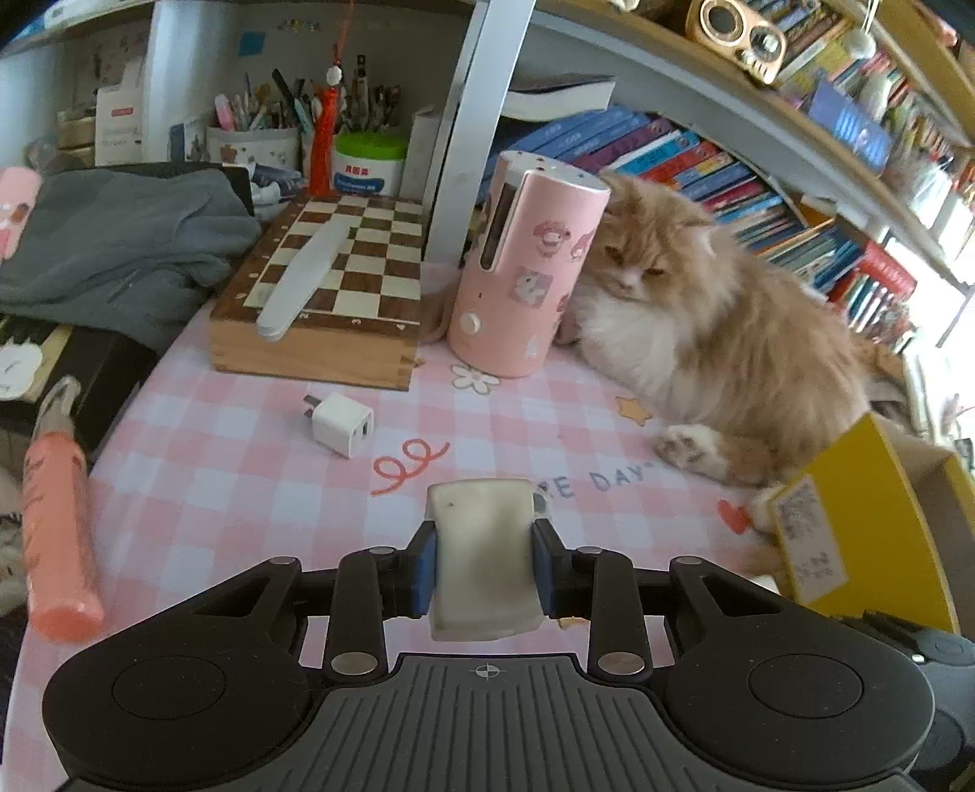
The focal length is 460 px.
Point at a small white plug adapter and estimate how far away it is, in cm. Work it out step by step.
Position in the image: (340, 425)
Edge pixels: (323, 445), (347, 398)
Apparent size = √((347 − 323)² + (445 − 398)²) = 53 px
Real size ≈ 3.1 cm
Distance from the camera = focal length × real size / apparent size = 460 × 3.1 / 53 = 26.9 cm
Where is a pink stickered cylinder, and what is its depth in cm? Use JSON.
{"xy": [524, 268], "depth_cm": 28.9}
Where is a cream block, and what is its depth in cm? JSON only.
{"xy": [482, 561], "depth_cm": 13.0}
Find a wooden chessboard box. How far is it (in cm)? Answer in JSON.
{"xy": [329, 305], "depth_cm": 28.3}
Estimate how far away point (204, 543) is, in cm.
19.4
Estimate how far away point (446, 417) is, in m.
0.306
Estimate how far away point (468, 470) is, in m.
0.279
